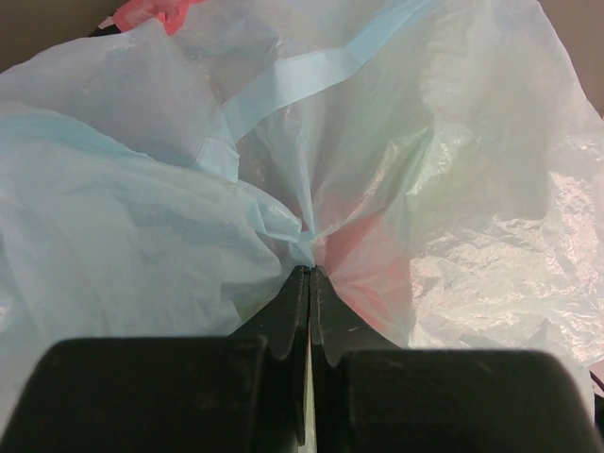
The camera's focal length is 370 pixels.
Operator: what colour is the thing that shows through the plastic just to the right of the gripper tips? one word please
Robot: pink
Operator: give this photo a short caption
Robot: gripper at a crumpled translucent plastic bag
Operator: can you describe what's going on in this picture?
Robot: a black two-fingered gripper reaches in from the bottom, with its tips at a gathered spot in some thin, crinkly plastic. the plastic is pale blue and whitish and fills most of the view, with a pinkish-red patch showing through near the middle. there's a bit of brownish background in the top corners and something red at the top left.
Operator: Is the point at (421, 155) more than 300 mm from where the picture was taken? Format: JSON
Robot: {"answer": false}
